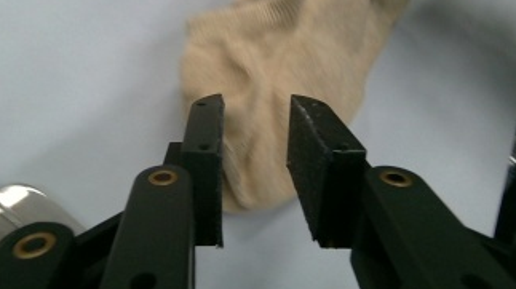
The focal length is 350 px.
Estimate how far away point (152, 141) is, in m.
0.132
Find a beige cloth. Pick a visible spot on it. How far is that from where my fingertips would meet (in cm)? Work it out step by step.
Where the fingertips would meet: at (253, 139), depth ≈ 11.2 cm
Beige cloth: at (293, 43), depth ≈ 14.6 cm
Ahead = object depth - fingertip depth = 14.6 - 11.2 = 3.4 cm
Right of the fingertips ≈ 2.0 cm
Down from the fingertips ≈ -3.8 cm
Straight-line distance = √(ahead² + right² + down²) = √(3.4² + 2.0² + (-3.8)²) = 5.5 cm
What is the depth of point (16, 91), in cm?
12.3
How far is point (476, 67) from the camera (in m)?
0.229
